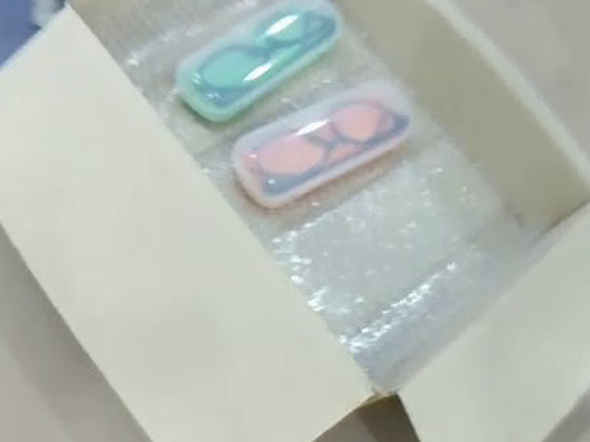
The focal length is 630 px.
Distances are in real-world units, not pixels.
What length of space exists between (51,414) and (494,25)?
1.899 feet

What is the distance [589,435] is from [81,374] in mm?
425

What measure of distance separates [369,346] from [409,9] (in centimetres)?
28.8

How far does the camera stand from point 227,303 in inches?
14.70

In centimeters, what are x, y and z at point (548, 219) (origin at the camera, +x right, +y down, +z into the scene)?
(22.0, -0.5, 52.0)

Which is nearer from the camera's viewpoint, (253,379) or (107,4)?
(253,379)

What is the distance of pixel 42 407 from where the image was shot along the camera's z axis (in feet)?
1.325

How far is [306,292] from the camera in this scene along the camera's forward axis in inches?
18.58

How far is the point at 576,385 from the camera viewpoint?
43.6 cm

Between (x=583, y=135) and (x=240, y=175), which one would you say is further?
(x=583, y=135)

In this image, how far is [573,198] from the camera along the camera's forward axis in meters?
0.488

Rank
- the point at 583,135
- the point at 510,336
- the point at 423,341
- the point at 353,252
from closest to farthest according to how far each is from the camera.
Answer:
the point at 510,336 < the point at 423,341 < the point at 353,252 < the point at 583,135

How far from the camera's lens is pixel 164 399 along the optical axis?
369 millimetres

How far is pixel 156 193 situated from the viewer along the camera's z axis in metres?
0.389

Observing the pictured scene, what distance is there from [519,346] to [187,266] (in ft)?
0.735

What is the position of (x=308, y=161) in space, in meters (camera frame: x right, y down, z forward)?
(0.010, -0.047, 0.496)

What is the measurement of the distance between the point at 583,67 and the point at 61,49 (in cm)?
55.6

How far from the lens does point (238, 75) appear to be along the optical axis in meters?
0.506

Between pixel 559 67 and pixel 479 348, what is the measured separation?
0.413 meters

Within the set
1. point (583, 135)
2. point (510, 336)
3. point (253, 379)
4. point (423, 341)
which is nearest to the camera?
point (253, 379)

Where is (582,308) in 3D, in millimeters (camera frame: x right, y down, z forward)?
(216, 61, 438)

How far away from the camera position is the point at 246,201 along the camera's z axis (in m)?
0.489

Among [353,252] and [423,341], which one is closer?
[423,341]
